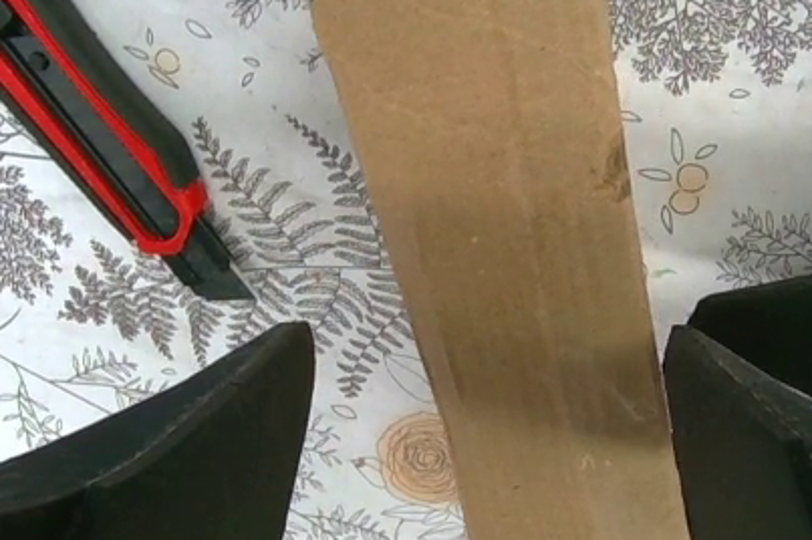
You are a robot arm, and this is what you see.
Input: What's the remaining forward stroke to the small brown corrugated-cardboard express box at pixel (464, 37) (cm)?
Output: 3.1 centimeters
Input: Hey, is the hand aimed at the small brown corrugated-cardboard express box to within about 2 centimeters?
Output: nope
